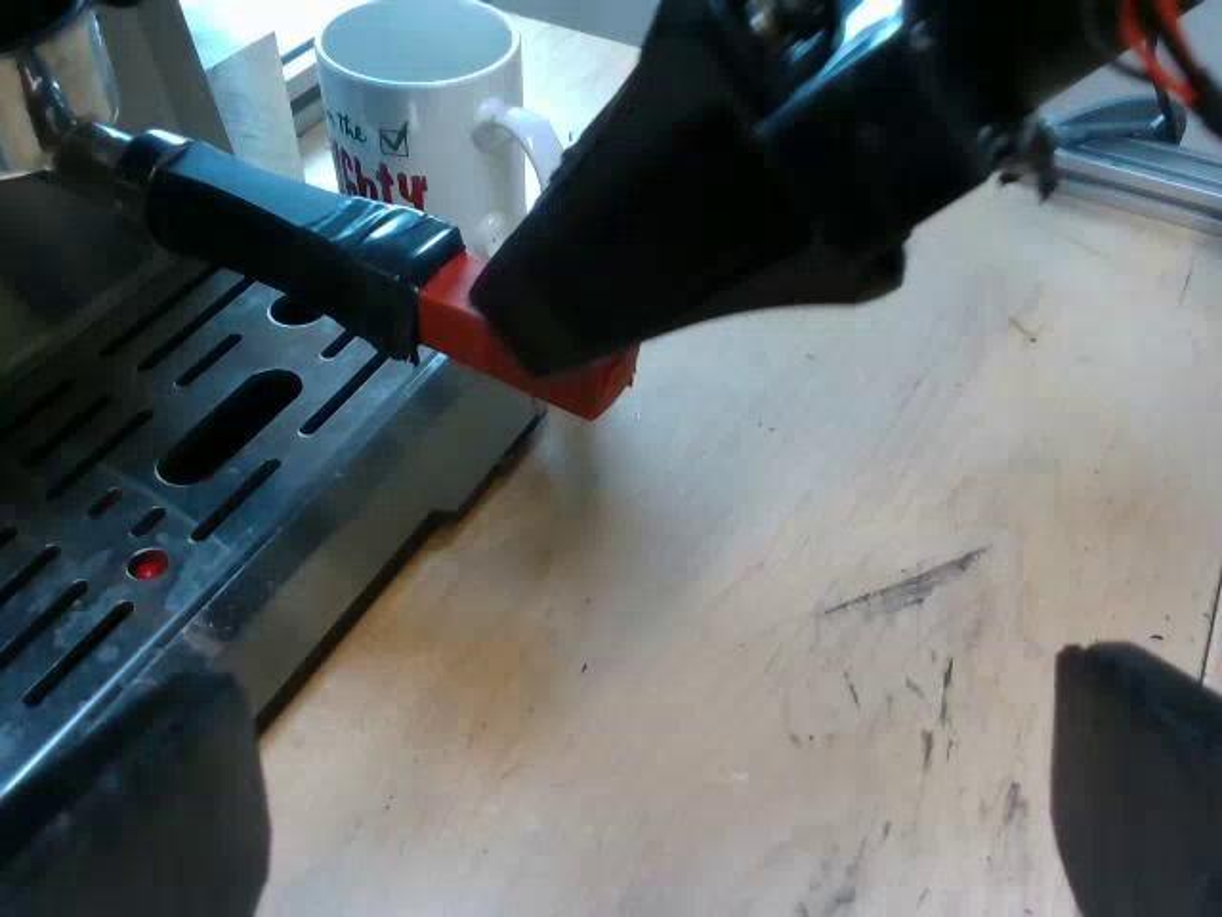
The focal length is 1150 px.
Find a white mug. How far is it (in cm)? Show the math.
Location: (430, 128)
Endpoints: (330, 146), (526, 110)
Size in the image = √((526 - 330)² + (146 - 110)²) = 199 px
Physical size ≈ 8.3 cm
Distance from the camera = focal length × physical size / size in the image = 1150 × 8.3 / 199 = 48.0 cm
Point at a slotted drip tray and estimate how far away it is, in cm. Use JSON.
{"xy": [214, 425], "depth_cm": 36.1}
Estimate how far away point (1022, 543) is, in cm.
41.3
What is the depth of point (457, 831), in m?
0.328
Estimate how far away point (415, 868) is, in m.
0.320
